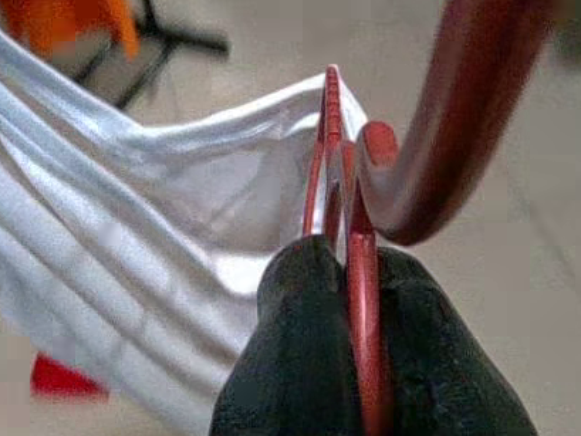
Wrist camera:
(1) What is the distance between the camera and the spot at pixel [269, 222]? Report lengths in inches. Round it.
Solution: 7 in
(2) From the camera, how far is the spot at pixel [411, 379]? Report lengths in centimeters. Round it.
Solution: 6 cm
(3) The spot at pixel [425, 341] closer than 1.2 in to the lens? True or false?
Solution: false
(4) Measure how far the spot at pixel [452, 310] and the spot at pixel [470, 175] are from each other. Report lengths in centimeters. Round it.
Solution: 2 cm
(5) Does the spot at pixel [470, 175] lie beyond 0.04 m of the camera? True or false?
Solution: true
